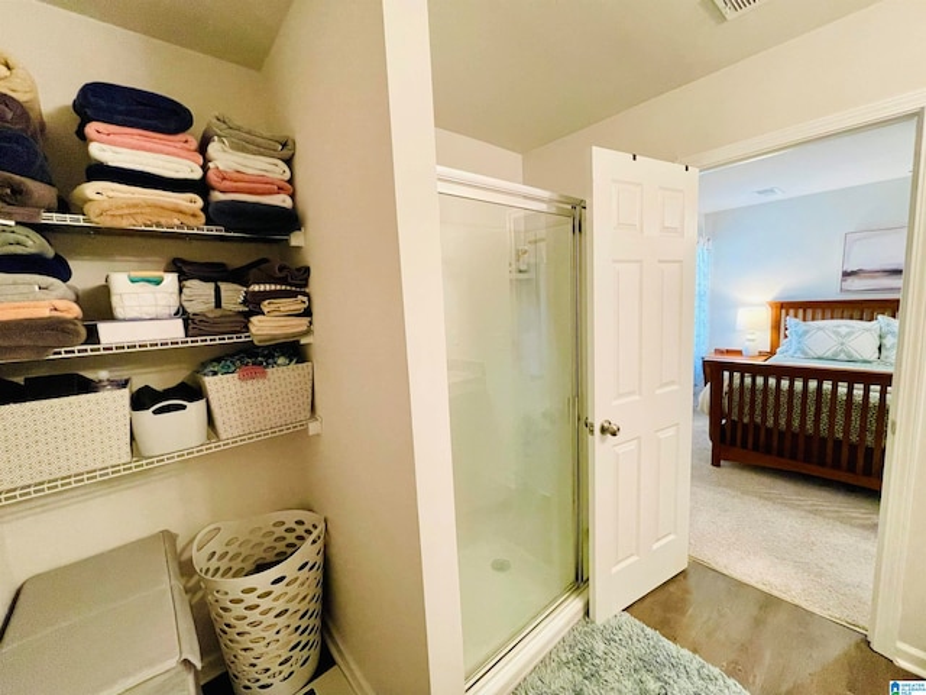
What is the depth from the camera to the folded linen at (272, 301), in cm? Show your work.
Edge pixels: (242, 299), (310, 299)
Physical size across the view ≈ 23.0 cm
Apparent size = 310 - 242 = 68 px
Focal length ≈ 370 px
Distance from the camera = focal length · physical size / apparent size = 370 · 23.0 / 68 = 125.1 cm
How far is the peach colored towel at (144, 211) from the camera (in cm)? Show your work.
Edge pixels: (83, 213), (203, 213)
Physical size across the view ≈ 34.9 cm
Apparent size = 203 - 83 = 120 px
Distance from the camera = focal length · physical size / apparent size = 370 · 34.9 / 120 = 107.6 cm
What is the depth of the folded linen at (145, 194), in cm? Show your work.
Edge pixels: (70, 196), (202, 198)
Physical size across the view ≈ 37.1 cm
Apparent size = √((202 - 70)² + (198 - 196)²) = 132 px
Distance from the camera = focal length · physical size / apparent size = 370 · 37.1 / 132 = 104.0 cm
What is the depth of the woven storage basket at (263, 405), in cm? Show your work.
Edge pixels: (208, 408), (313, 394)
Physical size across the view ≈ 36.9 cm
Apparent size = √((313 - 208)² + (408 - 394)²) = 106 px
Distance from the camera = focal length · physical size / apparent size = 370 · 36.9 / 106 = 128.8 cm
